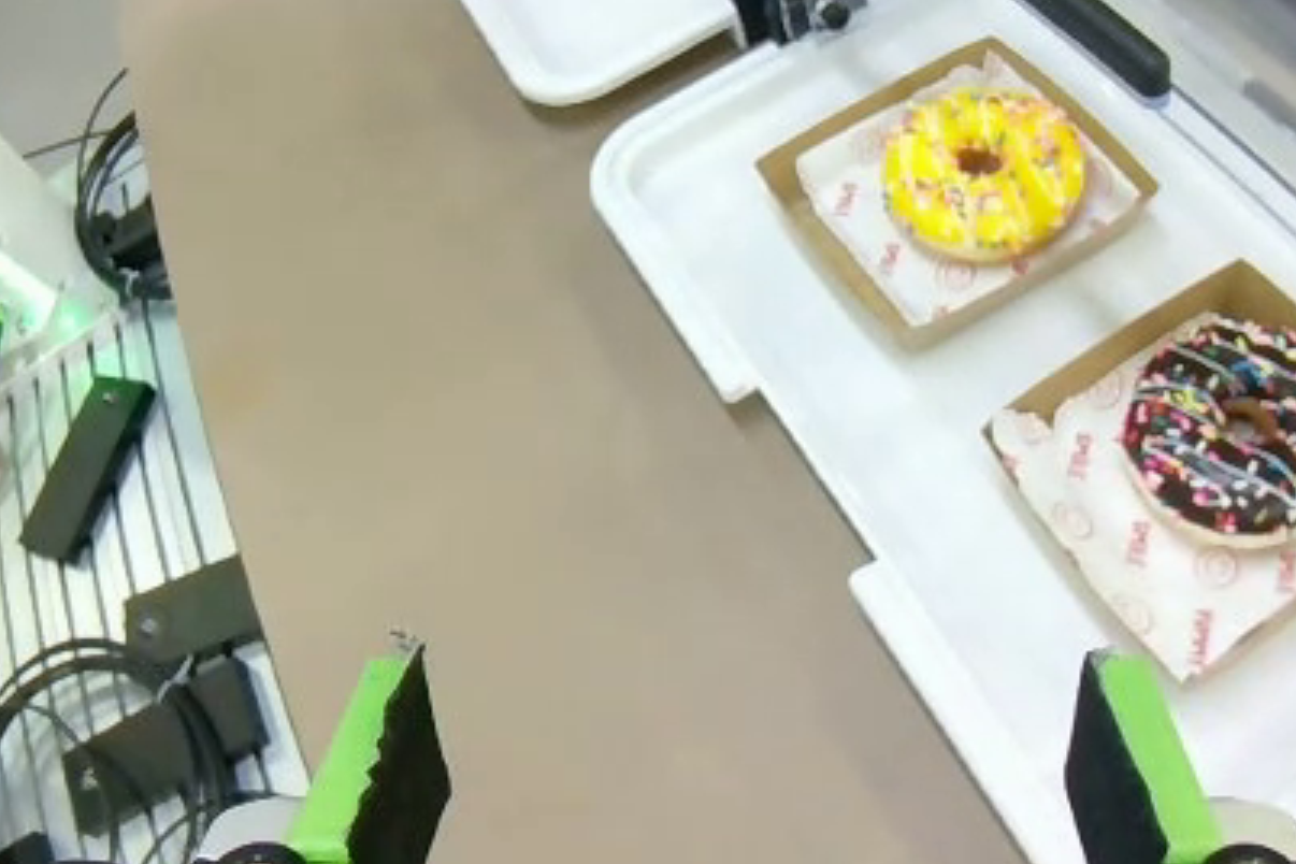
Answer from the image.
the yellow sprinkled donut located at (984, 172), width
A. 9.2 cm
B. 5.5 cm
A.
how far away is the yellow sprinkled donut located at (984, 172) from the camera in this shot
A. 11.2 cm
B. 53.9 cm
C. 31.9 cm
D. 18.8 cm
B.
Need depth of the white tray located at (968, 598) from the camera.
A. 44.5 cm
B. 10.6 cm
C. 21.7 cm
A.
